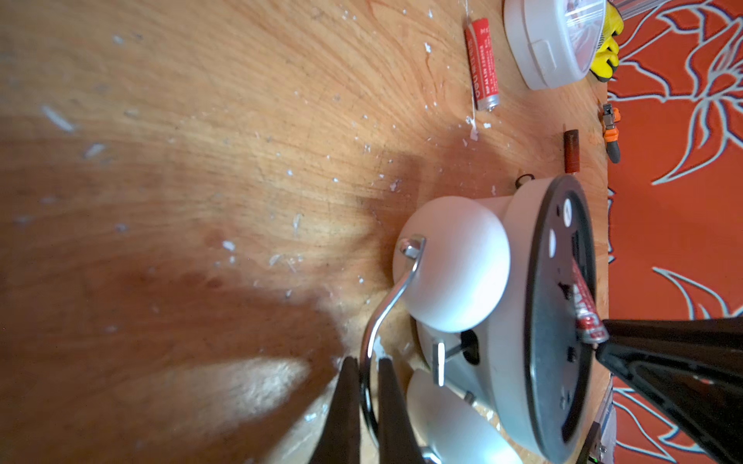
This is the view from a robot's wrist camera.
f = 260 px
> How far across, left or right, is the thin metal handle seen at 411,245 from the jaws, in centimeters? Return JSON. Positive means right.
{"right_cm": 1.2}
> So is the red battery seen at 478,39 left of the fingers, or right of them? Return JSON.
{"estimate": "right"}
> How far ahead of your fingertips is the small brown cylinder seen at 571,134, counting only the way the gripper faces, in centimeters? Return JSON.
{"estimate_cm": 26.1}
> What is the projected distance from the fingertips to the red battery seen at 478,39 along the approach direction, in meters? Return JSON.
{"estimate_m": 0.127}
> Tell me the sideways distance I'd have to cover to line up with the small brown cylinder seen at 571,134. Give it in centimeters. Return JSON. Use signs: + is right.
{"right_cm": 23.4}
